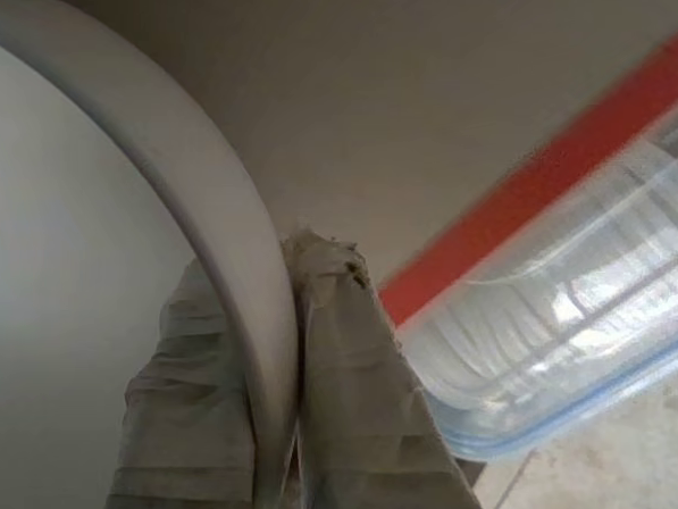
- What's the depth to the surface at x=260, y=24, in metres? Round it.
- Roughly 0.15 metres.
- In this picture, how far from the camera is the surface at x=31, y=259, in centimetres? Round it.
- The surface at x=31, y=259 sits about 17 centimetres away.
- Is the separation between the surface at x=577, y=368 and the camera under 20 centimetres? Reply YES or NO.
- NO
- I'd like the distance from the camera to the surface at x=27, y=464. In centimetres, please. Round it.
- Roughly 17 centimetres from the viewpoint.
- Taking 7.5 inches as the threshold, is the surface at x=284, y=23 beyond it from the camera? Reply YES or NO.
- NO
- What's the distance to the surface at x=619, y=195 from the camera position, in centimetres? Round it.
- The surface at x=619, y=195 sits about 32 centimetres away.
